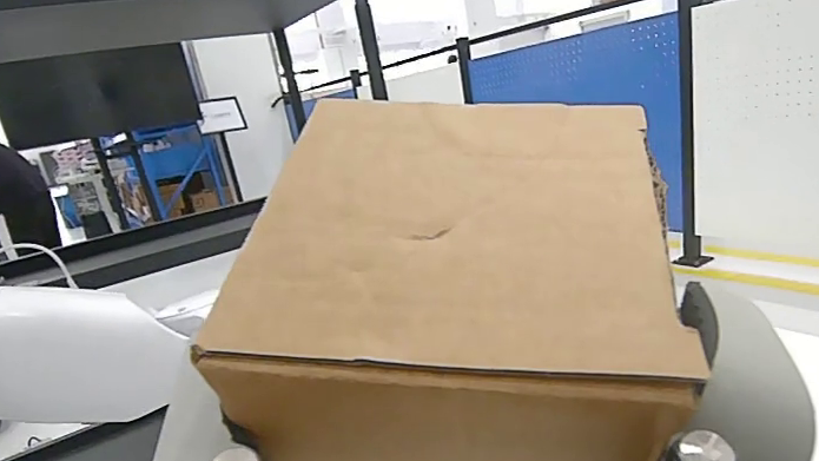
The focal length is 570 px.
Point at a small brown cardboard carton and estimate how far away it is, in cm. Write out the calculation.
Pixel: (456, 356)
Opposite edges: (202, 330), (700, 344)
Apparent size = sqrt((700 - 202)^2 + (344 - 330)^2) = 498 px
Actual size ≈ 8.0 cm
Distance from the camera = focal length * actual size / apparent size = 570 * 8.0 / 498 = 9.2 cm
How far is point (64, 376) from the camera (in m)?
0.33
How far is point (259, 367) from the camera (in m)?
0.09
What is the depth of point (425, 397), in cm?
8.9
